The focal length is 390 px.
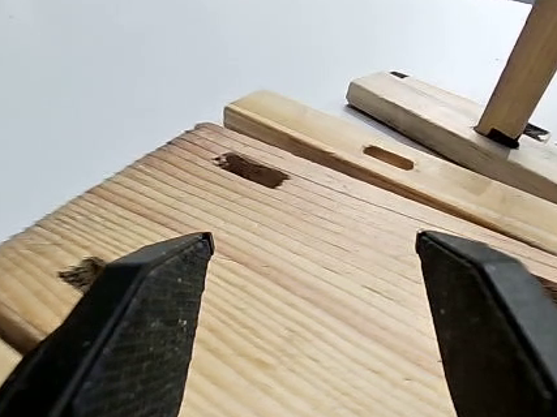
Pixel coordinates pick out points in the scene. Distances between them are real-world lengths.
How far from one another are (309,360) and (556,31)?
21.6 centimetres

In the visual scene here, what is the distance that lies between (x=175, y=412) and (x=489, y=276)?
6.5cm

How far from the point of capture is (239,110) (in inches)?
9.76

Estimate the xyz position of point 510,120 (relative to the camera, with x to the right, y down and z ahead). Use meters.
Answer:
(0.143, -0.054, 0.237)

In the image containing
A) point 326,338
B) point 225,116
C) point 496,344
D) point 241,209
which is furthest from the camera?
point 225,116

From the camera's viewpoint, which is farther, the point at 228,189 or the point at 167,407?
the point at 228,189

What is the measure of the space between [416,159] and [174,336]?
18.3 cm

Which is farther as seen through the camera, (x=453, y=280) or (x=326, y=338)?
(x=326, y=338)

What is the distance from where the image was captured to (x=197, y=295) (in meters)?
0.092

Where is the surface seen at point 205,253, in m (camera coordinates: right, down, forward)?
(-0.018, 0.011, 0.096)

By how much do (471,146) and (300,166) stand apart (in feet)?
0.389

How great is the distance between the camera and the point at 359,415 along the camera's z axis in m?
0.111

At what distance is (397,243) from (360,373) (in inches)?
2.49

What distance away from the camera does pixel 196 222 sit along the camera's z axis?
0.170 metres

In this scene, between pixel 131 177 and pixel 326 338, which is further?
pixel 131 177

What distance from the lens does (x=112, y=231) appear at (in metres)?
0.163

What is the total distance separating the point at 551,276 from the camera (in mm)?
157

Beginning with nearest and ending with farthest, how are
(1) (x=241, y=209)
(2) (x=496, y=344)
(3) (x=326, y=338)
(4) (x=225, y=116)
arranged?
(2) (x=496, y=344)
(3) (x=326, y=338)
(1) (x=241, y=209)
(4) (x=225, y=116)

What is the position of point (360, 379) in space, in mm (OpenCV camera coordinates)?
(25, 53, 119)

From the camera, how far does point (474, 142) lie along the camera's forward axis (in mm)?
243

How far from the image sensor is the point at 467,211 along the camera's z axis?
0.191 meters

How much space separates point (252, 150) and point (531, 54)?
16.6 cm

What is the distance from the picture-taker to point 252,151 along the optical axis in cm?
21.3
